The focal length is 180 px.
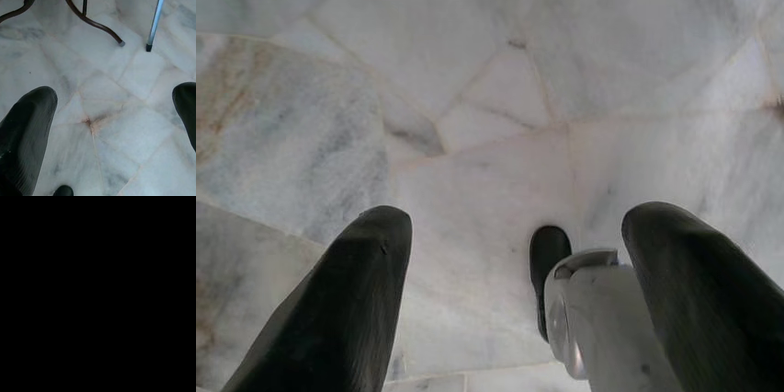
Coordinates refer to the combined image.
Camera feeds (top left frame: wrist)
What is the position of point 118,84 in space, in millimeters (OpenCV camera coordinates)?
(87, -58, 793)

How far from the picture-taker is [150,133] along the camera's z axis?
0.730m

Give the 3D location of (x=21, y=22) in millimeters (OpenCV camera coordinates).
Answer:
(-370, -368, 854)

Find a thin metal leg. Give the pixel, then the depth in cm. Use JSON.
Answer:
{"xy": [156, 18], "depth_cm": 78.6}

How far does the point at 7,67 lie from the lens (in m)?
0.788

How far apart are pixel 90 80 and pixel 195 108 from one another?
710mm

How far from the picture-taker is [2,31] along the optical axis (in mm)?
832

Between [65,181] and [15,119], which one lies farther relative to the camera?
[65,181]

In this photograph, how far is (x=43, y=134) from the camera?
0.078m

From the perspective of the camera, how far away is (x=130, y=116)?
745 mm

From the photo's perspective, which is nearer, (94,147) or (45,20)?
(94,147)

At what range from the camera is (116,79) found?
2.626 ft

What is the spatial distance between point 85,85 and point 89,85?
1.5 cm

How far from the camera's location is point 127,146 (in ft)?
2.295

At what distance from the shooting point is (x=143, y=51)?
86.8cm

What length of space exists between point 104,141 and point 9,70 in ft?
1.703

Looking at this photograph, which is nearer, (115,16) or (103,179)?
(103,179)

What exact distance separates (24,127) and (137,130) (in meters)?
0.701
